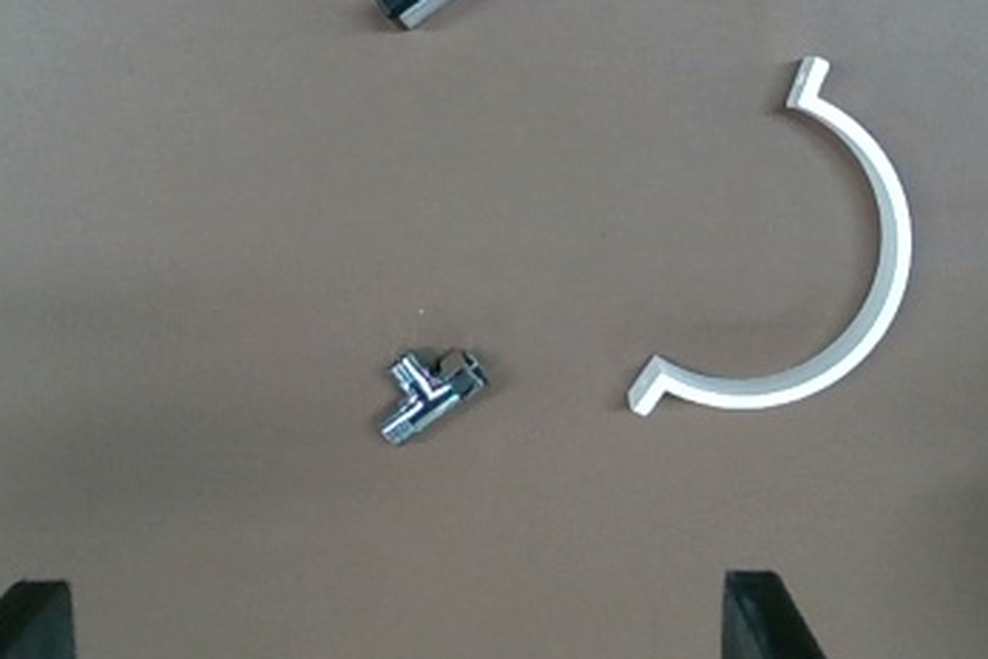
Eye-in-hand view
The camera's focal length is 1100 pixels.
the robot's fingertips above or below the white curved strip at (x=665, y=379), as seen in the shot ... below
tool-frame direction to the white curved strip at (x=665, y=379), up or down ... down
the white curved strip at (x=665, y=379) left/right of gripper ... right
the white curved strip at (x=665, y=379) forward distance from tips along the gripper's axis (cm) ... 37.4
